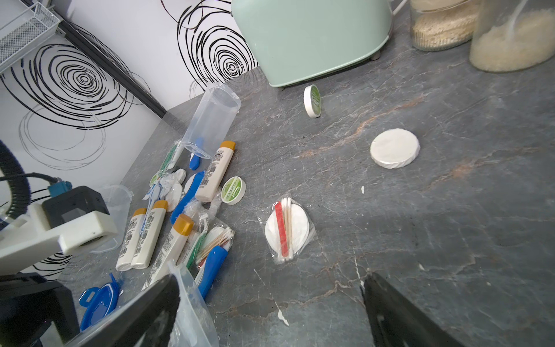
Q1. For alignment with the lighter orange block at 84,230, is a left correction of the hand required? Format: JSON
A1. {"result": null}

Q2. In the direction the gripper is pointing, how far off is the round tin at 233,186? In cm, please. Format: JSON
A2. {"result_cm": 21.5}

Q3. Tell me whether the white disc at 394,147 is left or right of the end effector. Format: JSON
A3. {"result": "right"}

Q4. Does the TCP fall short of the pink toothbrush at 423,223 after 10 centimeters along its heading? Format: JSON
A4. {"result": null}

